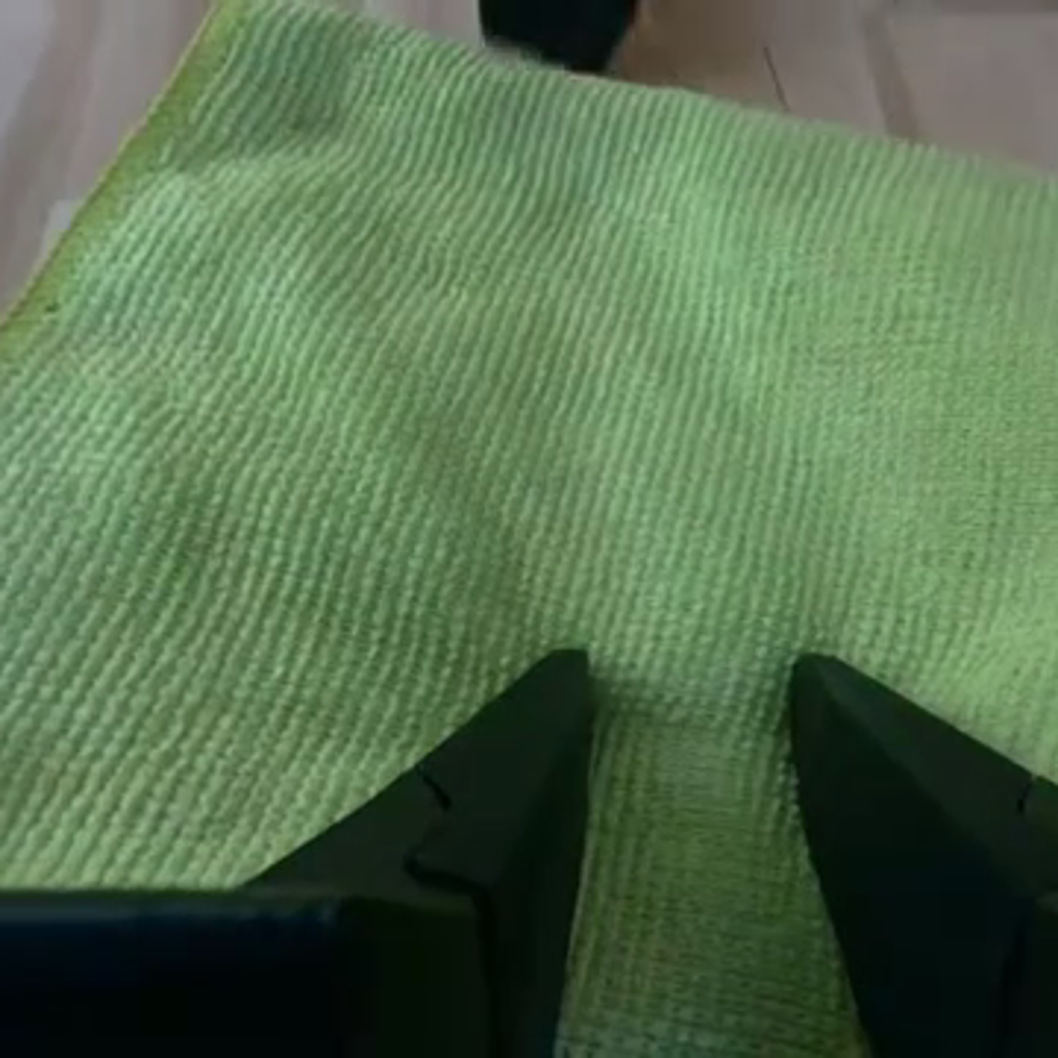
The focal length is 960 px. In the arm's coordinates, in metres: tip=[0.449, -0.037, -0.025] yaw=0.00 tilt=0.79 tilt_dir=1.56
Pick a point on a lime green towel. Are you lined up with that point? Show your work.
Lime green towel: at (509, 362)
Where the gripper would land, going straight down: (705, 703)
Offset right in the picture ~ -0.023 m
Offset up in the picture ~ 0.040 m
Picture right, in the arm's axes = (cos(yaw), sin(yaw)) = (cos(0.00), sin(0.00)) = (1.000, 0.000)
Picture up, in the arm's axes = (-sin(yaw), cos(yaw)) = (0.000, 1.000)
Move = offset right * picture right + offset up * picture up = -0.023 * (1.000, 0.000) + 0.040 * (0.000, 1.000) = (-0.023, 0.040) m
Goal = tip + move = (0.449, -0.037) + (-0.023, 0.040) = (0.426, 0.003) m
Distance to move = sqrt((-0.023)**2 + 0.040**2) = 0.046 m
Lined up (within 0.02 m)? 0.046 >= 0.02, so no
